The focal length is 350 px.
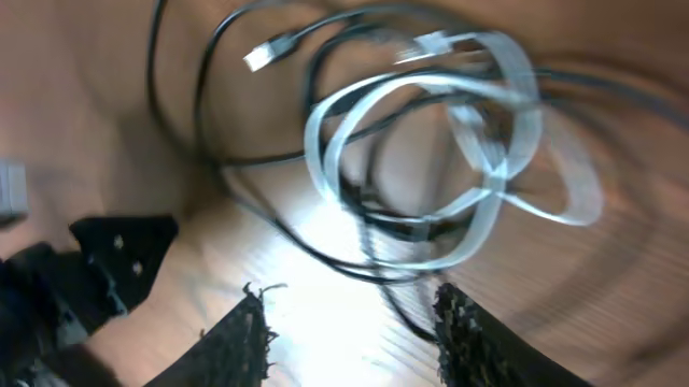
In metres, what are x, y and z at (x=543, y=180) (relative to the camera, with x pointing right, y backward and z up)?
(0.120, -0.206, 0.007)

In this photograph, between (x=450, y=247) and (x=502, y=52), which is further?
(x=450, y=247)

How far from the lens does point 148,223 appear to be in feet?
0.84

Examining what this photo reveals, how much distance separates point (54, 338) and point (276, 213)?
6.05 inches

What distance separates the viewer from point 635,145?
0.619 feet

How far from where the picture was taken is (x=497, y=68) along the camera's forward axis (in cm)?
20.2

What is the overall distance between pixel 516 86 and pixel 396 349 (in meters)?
0.20

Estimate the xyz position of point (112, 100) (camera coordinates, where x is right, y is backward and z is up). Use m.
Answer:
(-0.197, -0.298, 0.079)

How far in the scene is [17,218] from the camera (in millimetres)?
370

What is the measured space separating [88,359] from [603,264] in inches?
19.12

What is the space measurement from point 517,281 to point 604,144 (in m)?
0.10

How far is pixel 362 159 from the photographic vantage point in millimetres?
239

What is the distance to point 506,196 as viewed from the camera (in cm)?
21.5

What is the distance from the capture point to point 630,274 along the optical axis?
0.662ft

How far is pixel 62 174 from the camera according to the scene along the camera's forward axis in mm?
336

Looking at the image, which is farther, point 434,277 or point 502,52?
point 434,277

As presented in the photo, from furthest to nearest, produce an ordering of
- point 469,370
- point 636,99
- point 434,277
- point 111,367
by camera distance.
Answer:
point 111,367 → point 434,277 → point 636,99 → point 469,370
